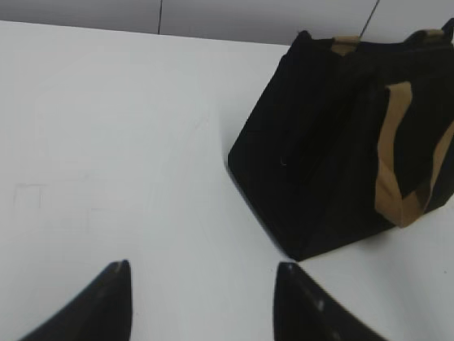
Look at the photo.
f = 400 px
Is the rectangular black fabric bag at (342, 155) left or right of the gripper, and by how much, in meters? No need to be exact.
Best guess: 0.12 m right.
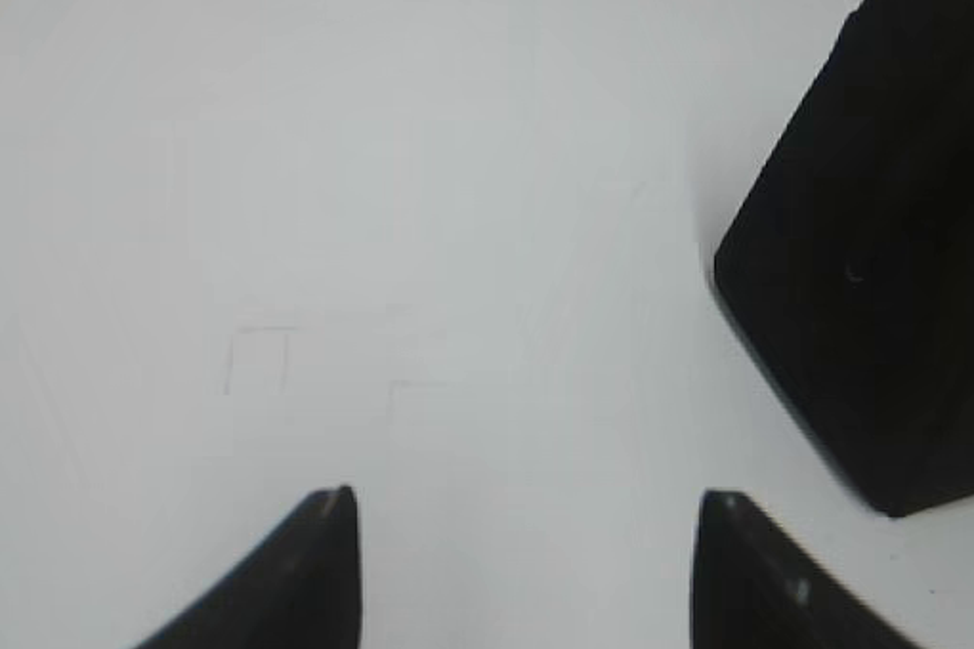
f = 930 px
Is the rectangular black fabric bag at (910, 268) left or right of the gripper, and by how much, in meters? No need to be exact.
Best guess: 0.14 m right.
